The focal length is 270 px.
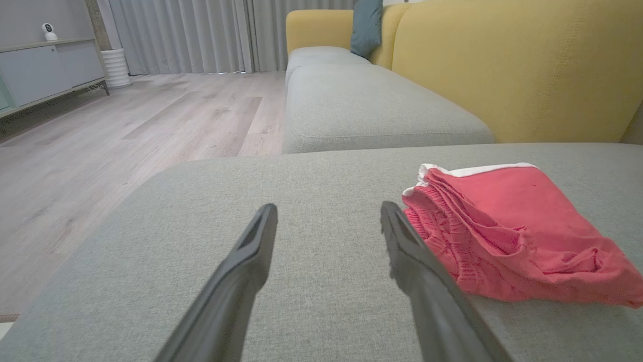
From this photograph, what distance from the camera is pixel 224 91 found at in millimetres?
2577

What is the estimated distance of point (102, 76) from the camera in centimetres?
243.4

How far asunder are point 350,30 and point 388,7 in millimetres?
936

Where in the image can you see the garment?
(512, 236)

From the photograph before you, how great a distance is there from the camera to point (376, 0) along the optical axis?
1659 millimetres

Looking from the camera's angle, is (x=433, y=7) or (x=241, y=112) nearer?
(x=433, y=7)

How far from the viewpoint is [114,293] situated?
233 mm

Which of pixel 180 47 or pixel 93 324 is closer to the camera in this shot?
pixel 93 324

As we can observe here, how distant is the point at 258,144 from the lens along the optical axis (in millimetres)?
1453

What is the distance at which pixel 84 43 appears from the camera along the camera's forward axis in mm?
2213

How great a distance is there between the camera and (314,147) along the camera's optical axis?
64.1cm

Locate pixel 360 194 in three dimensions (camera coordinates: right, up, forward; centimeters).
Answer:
(5.1, -1.7, 34.0)

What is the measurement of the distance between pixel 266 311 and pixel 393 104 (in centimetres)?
68.2

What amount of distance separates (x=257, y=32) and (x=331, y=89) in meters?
2.99

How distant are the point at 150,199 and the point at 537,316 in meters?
0.46

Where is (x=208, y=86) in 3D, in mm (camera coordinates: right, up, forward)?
(-1181, 991, 2803)

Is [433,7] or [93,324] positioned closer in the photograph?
[93,324]

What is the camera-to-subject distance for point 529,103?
0.63 m
